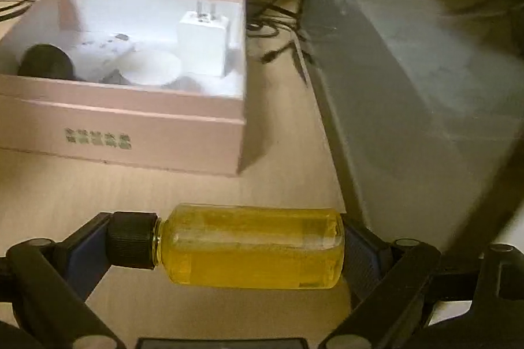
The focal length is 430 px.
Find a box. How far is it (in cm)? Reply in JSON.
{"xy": [188, 126], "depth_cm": 28.5}
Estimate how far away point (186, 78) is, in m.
0.404
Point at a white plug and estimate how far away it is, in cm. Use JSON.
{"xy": [201, 32], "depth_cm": 38.3}
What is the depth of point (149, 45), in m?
0.443
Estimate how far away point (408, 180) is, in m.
0.201
